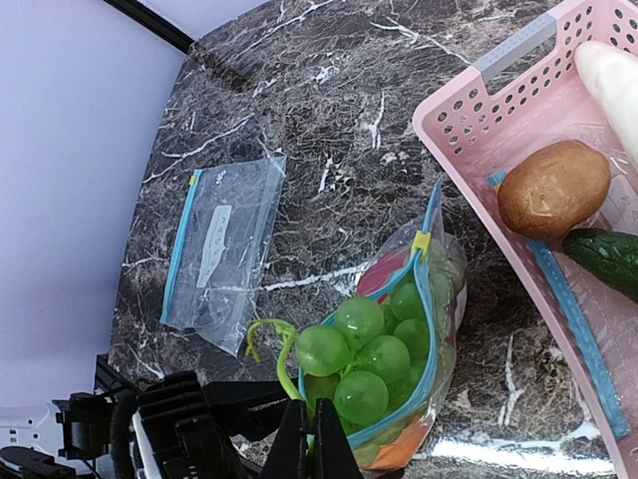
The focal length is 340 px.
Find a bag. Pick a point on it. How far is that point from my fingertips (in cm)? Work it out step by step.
Where the fingertips would meet: at (310, 413), depth ≈ 9.4 cm
Bag: at (224, 232), depth ≈ 41.3 cm
Ahead = object depth − fingertip depth = 41.3 − 9.4 = 31.9 cm
Right of the fingertips ≈ -10.5 cm
Down from the fingertips ≈ -6.2 cm
Total distance = √(ahead² + right² + down²) = √(31.9² + (-10.5)² + (-6.2)²) = 34.2 cm
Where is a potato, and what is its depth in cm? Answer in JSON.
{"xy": [559, 187], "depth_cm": 16.9}
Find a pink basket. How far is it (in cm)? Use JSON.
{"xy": [464, 124], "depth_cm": 22.8}
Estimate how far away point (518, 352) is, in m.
0.210
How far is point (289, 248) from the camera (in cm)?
35.3
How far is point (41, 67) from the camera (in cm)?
44.2
